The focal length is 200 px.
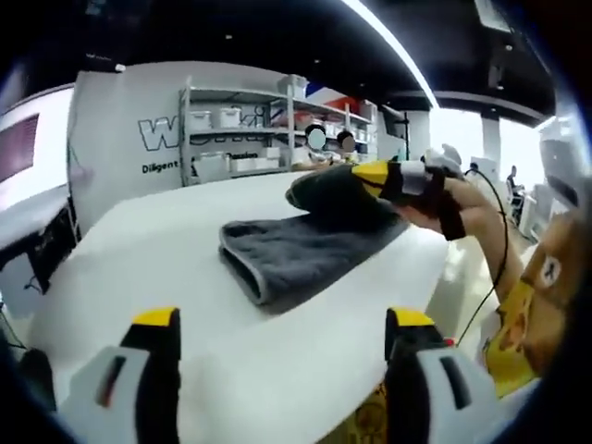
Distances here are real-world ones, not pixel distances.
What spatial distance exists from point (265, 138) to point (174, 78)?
186.6 cm

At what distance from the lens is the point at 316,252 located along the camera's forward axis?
24.2cm

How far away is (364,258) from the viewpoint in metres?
0.25

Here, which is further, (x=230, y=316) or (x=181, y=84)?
(x=181, y=84)

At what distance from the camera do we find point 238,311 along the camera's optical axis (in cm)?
16.6

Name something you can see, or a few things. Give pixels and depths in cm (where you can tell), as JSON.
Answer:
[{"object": "dark grey towel", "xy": [296, 254], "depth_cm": 23.3}, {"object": "white table", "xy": [157, 250], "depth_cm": 28.0}, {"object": "cable", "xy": [506, 242]}]

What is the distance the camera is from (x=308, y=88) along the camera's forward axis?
345.8 cm

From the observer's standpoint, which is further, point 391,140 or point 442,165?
point 391,140

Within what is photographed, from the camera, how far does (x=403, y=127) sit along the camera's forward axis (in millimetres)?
1863

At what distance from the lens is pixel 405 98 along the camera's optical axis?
419.3 cm

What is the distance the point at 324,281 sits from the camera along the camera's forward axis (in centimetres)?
20.5

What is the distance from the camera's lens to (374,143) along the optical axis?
4.70 m

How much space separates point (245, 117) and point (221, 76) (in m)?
0.85

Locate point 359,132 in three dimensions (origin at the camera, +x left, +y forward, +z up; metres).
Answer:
(-1.591, 3.985, 2.072)

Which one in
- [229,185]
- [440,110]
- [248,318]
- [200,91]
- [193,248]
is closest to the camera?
[248,318]

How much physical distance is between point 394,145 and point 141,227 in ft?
19.50

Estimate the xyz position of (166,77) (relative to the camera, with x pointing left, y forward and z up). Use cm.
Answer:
(175.5, 171.6, 203.1)

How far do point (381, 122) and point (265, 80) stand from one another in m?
3.87
